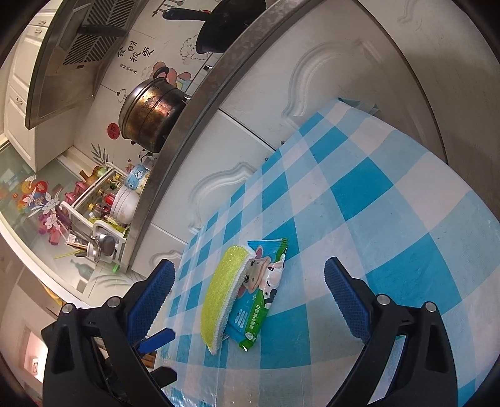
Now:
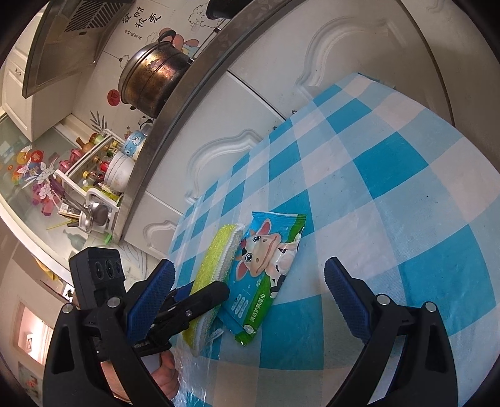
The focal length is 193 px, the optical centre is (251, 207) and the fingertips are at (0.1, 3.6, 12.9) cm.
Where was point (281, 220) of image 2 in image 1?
[270, 245]
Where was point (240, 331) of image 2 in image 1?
[243, 339]
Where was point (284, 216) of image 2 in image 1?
[272, 242]
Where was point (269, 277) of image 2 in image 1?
[262, 291]
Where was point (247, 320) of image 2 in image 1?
[247, 328]
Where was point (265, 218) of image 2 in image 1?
[258, 245]
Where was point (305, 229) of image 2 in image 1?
[288, 250]
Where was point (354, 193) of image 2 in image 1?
[331, 217]
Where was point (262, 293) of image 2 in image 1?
[257, 304]
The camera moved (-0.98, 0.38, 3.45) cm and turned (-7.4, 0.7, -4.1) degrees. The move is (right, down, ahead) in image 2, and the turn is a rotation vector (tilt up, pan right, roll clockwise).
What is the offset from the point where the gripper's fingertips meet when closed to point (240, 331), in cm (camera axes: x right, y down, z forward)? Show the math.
In image 1: (243, 339)
Lens distortion: too large to triangulate
Depth by eye ≈ 13.4 cm
Right of the camera ≈ -0.9 cm
Down from the camera ≈ 10.1 cm
Offset = (right, down, depth) - fingertips = (-0.9, 10.1, 13.4) - (0.1, 3.6, 12.9) = (-1.0, 6.5, 0.5) cm
Between the fingers? no
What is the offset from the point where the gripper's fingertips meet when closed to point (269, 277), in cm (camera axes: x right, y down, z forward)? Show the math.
In image 1: (262, 291)
Lens distortion: small
Without the rotation = (262, 291) rotated by (7.4, -0.7, 4.1) degrees = (254, 263)
Shift in x = 254 - 269 = -15 px
Pixels from centre = 254 - 251 = 3 px
Depth = (focal length · move right - pixels from centre · move ahead) / shift = (193 · (-0.98) - 3 · 3.45) / (-15) = (-189.14 - 10.35) / (-15) = -199.49 / (-15) = 13.3 cm
Right of the camera ≈ 1.3 cm
Down from the camera ≈ 5.0 cm
Offset = (right, down, depth) - fingertips = (1.3, 5.0, 13.3) - (0.1, 3.6, 12.9) = (1.2, 1.4, 0.4) cm
Between the fingers? maybe
